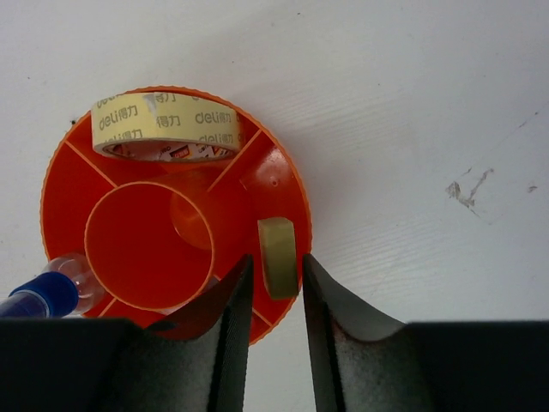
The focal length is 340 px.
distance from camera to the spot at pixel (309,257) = 139 millimeters
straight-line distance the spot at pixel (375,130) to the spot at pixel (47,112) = 257 millimeters
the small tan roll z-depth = 141 millimeters
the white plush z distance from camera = No white plush in this image
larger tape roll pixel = (165,127)
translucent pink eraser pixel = No translucent pink eraser in this image
